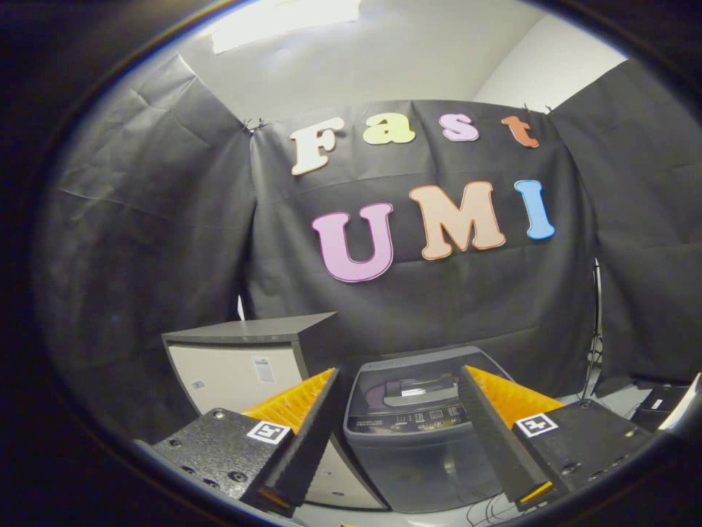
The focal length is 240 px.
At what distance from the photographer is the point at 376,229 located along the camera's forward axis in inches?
33.29

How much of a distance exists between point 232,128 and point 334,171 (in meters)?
0.58

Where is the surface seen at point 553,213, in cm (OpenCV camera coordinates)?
(84.1, -26.7, 73.4)

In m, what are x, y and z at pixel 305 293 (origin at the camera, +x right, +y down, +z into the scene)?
(-0.173, 0.126, 0.876)

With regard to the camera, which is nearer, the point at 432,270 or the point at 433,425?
the point at 433,425

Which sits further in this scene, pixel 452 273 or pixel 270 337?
pixel 452 273

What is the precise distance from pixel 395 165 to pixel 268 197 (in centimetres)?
53.5

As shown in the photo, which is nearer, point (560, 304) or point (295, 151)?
point (560, 304)

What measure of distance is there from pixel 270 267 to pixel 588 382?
65.36 inches

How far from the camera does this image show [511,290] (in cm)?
74.1

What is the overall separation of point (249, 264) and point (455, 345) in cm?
85.0

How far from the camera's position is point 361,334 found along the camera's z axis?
0.83m

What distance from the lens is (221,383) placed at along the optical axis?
37.2 centimetres

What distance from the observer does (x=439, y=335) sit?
0.78 m

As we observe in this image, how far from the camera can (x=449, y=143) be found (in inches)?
33.92

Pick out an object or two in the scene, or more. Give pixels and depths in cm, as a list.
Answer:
- grey top-loading washing machine [414,431]: 30.5 cm
- pale cabinet [243,366]: 36.4 cm

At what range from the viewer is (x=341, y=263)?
861mm

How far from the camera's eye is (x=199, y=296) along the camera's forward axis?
26.29 inches
